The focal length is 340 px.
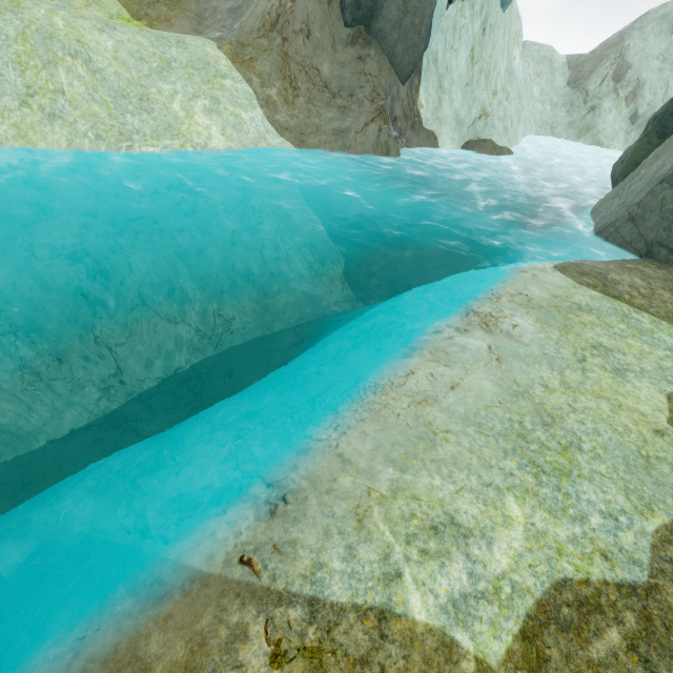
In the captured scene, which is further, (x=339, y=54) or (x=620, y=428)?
(x=339, y=54)

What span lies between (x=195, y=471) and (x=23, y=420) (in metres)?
8.88

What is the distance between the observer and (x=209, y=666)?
285 cm

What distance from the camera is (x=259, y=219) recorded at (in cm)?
1456

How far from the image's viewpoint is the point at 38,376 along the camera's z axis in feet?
34.0

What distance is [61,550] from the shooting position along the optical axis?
172 inches

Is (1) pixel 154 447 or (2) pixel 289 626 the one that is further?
(1) pixel 154 447

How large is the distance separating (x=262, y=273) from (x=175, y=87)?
29.5 feet

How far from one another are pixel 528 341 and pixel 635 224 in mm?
9718

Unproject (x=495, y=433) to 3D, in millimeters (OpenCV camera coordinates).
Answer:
(2449, 1495, 5172)

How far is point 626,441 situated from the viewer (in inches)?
215

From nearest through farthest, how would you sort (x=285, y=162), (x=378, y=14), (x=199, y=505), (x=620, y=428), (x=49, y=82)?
(x=199, y=505) → (x=620, y=428) → (x=49, y=82) → (x=285, y=162) → (x=378, y=14)

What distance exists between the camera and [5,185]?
11.2 m

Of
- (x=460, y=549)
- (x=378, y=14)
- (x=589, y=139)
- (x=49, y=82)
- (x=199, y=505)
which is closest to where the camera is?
(x=460, y=549)

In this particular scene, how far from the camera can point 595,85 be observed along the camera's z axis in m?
35.9

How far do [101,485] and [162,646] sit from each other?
10.4ft

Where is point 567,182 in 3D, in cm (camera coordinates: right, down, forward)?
(2407, -1607, 3509)

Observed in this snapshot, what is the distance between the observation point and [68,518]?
4863mm

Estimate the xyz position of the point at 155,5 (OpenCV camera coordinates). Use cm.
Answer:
(-1044, -1904, 1938)

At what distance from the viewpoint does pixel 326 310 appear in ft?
48.0

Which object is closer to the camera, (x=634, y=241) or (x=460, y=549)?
(x=460, y=549)

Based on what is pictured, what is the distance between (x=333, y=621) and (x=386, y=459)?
6.36ft

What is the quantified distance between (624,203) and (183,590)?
18.0 m
